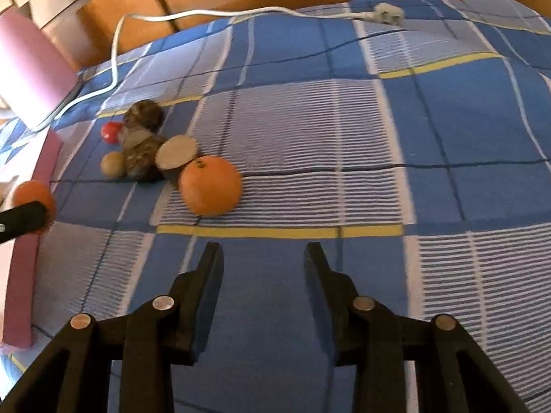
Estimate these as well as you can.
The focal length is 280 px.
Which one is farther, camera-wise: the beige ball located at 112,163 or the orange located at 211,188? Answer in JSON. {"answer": "beige ball"}
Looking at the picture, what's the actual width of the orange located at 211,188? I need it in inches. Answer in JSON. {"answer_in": 1.6}
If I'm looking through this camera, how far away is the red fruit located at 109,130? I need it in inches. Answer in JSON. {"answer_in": 10.5}
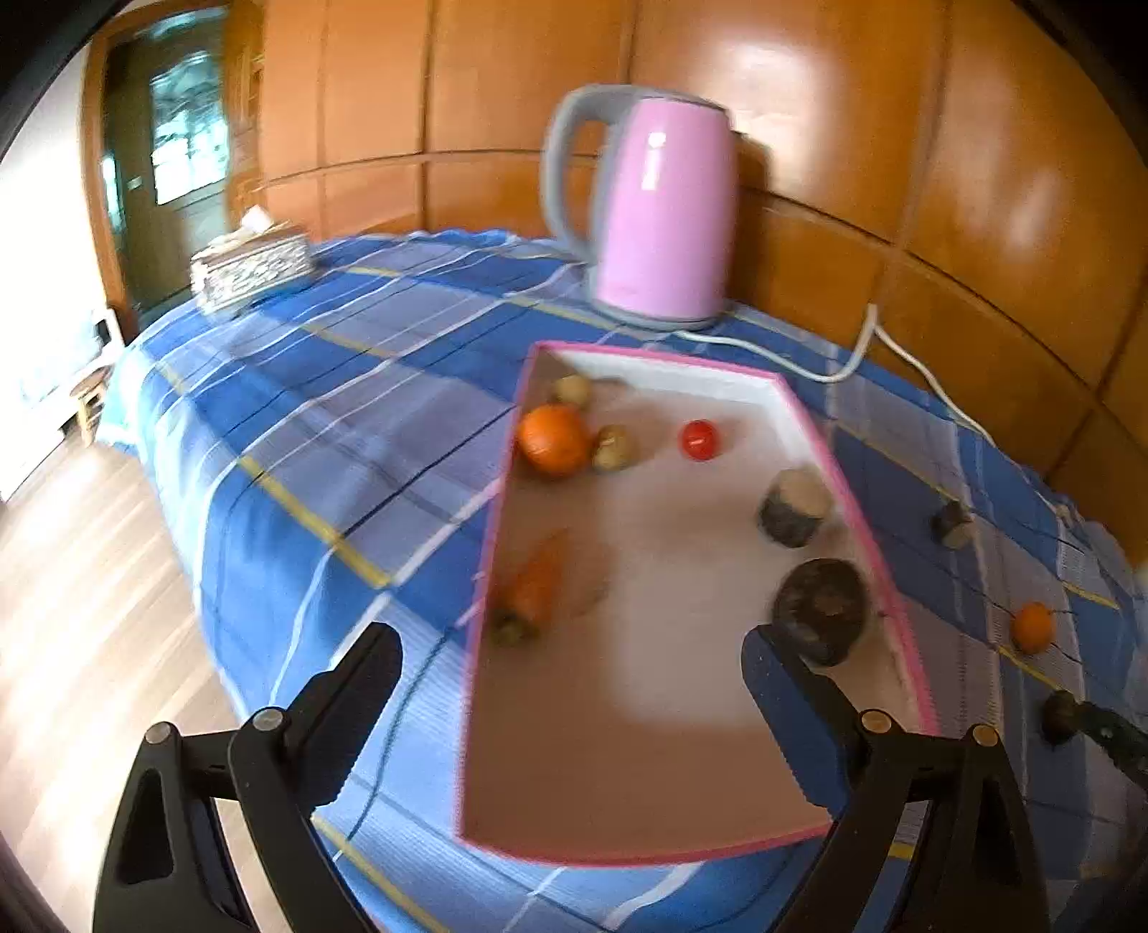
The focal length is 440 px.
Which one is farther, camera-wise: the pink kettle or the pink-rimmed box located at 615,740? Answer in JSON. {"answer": "pink kettle"}
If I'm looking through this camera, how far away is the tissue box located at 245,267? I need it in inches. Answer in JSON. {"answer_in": 15.5}
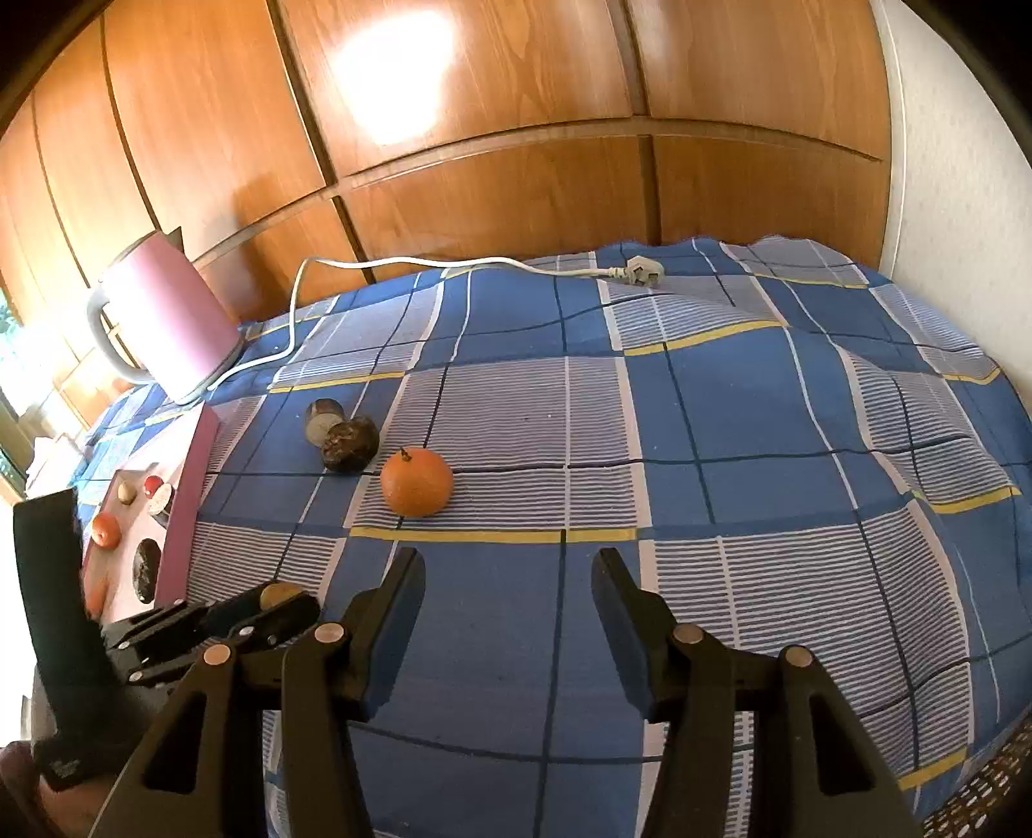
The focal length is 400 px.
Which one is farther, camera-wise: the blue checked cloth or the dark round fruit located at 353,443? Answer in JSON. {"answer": "dark round fruit"}
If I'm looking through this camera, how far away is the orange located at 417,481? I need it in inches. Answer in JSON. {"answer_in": 8.0}
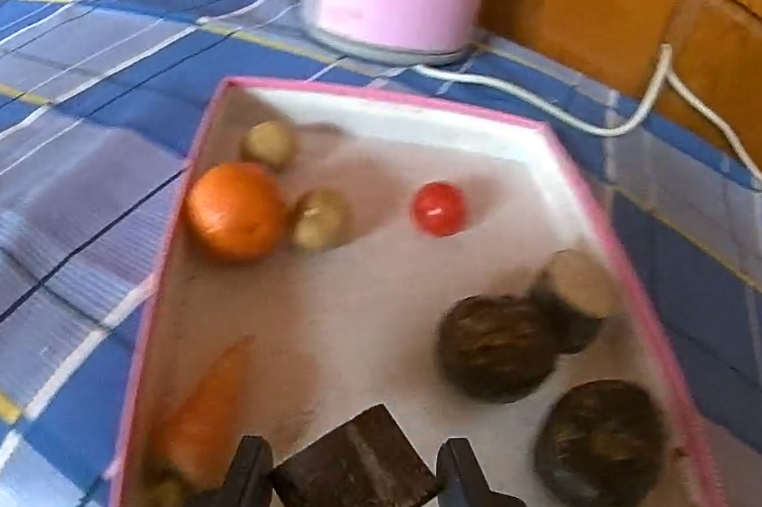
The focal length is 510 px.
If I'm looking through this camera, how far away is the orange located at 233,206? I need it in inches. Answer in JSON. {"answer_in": 7.0}
